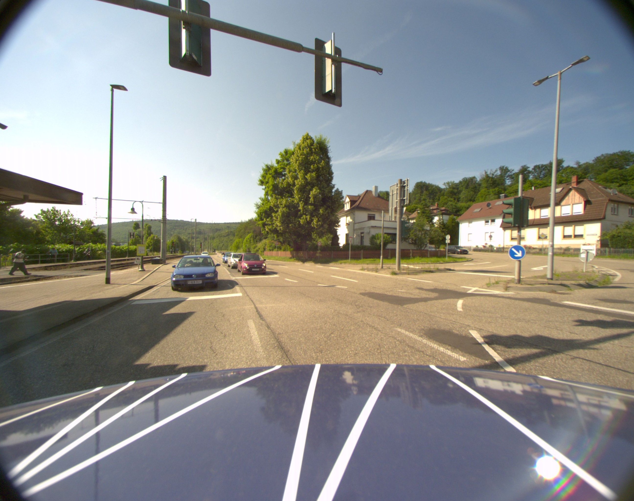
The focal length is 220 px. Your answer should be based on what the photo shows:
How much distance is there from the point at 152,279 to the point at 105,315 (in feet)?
28.2

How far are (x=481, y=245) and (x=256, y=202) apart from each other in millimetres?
42985

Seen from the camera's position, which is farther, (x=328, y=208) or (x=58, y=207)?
(x=328, y=208)

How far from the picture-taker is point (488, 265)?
2197 centimetres

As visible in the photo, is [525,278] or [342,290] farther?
[525,278]

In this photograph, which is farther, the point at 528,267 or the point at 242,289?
the point at 528,267

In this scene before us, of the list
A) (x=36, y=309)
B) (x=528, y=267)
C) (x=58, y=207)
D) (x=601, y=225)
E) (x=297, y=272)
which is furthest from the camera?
(x=601, y=225)

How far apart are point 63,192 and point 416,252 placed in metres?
28.7

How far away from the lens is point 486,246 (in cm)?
4195

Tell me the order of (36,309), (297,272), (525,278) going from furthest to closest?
(297,272)
(525,278)
(36,309)

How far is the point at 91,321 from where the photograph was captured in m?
5.51

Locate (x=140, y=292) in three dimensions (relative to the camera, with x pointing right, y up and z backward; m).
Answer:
(-7.15, -1.57, -8.94)

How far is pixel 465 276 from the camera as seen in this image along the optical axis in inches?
554

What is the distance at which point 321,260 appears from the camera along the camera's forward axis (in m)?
27.0

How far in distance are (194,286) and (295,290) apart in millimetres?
3940

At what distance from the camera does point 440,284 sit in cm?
1078

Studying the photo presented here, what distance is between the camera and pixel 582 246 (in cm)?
3033

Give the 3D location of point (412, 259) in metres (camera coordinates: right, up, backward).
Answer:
(11.09, -0.81, -26.36)

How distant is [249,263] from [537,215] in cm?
4507

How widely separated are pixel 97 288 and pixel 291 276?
31.0ft

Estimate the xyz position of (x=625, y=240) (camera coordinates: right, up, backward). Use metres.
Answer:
(35.80, 1.46, -25.94)

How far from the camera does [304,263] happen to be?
93.1 ft

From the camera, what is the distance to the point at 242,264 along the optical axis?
15032 millimetres
